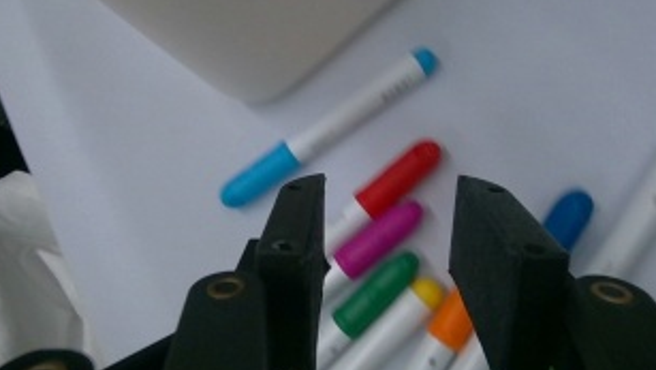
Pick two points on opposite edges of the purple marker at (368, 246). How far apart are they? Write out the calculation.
True span ≈ 1.6 cm
Endpoints: (357, 233), (379, 259)
Apparent span = √((379 - 357)² + (259 - 233)²) = 34 px
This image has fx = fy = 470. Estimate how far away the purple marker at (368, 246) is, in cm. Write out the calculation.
Distance from the camera = focal length · true span / apparent span = 470 · 1.6 / 34 = 22.1 cm
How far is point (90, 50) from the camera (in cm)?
33.2
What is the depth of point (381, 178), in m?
0.23
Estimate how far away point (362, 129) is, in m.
0.25
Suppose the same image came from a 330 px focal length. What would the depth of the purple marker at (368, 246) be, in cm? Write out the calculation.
Distance from the camera = focal length · true span / apparent span = 330 · 1.6 / 34 = 15.5 cm
